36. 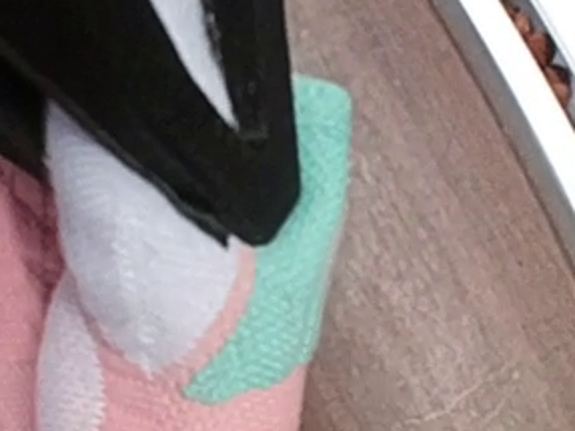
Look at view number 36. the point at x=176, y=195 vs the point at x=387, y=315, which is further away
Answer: The point at x=387, y=315.
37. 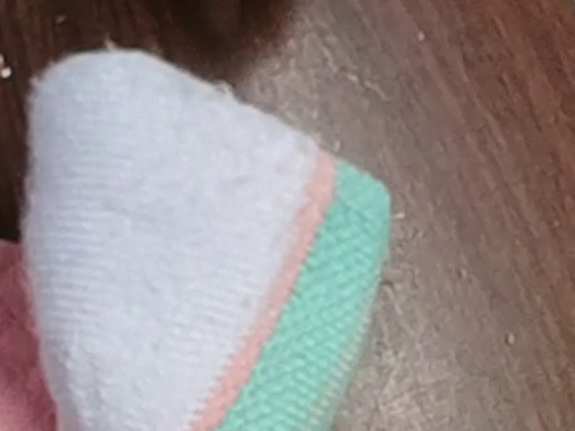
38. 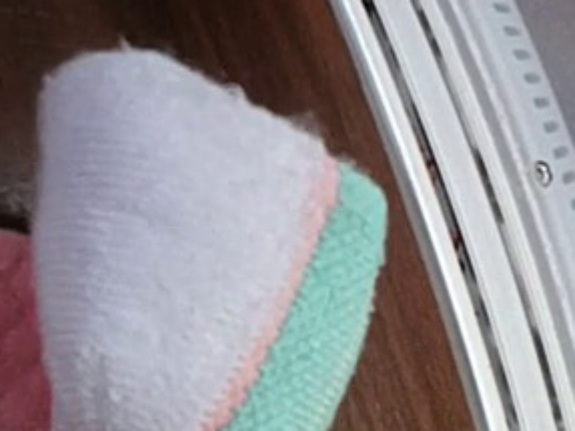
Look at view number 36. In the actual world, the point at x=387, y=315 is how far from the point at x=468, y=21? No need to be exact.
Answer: 7 cm.
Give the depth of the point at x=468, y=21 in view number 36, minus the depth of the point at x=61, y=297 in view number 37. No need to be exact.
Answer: 6 cm.
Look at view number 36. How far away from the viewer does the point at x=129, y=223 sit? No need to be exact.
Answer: 9 cm.
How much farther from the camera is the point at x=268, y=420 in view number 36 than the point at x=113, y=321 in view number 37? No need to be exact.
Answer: 2 cm.
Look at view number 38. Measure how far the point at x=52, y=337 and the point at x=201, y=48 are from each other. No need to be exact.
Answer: 9 cm.
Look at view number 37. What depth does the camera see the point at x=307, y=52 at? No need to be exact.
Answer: 14 cm.
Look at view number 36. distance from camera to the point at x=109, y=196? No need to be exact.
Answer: 9 cm.
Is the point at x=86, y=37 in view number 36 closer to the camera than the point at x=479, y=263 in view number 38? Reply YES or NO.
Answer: YES.
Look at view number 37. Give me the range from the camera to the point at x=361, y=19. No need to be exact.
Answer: 14 cm.
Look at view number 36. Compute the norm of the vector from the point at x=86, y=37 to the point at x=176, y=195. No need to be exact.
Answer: 3 cm.
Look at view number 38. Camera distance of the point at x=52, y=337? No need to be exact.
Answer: 8 cm.
